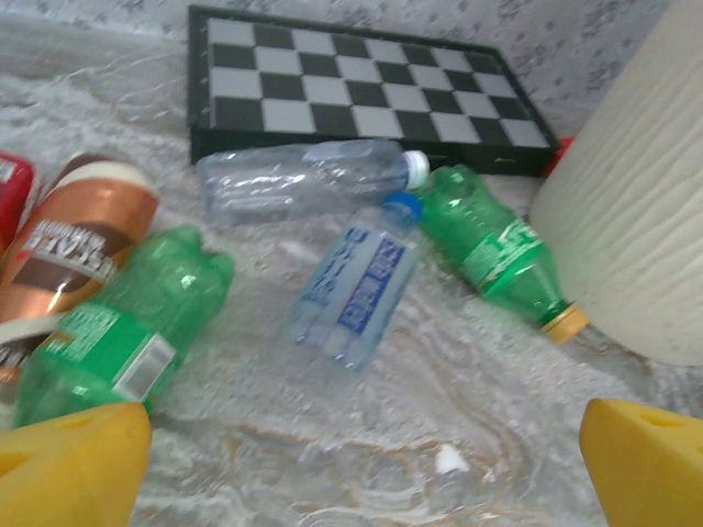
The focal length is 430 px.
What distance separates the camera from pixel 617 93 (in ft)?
1.03

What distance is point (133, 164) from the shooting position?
0.34 metres

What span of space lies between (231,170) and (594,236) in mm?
272

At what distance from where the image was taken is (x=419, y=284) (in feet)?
1.12

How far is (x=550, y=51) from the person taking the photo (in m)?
0.54

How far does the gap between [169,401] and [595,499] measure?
27.7cm

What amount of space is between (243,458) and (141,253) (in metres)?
0.13

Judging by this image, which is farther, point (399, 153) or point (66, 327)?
point (399, 153)

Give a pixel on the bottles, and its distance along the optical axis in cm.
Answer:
(352,290), 25.5 cm

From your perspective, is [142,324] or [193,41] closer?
[142,324]

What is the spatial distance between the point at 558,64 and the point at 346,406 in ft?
1.73

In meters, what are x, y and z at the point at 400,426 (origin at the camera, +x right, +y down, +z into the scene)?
(0.028, 0.104, 0.275)

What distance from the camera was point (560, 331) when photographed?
1.003 ft

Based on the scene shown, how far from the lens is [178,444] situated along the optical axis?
0.783ft

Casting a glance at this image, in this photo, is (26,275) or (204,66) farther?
(204,66)

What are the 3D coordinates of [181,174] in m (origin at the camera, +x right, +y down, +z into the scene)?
(-0.142, -0.073, 0.348)

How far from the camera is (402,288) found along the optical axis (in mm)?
276

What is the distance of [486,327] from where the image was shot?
33.5 cm
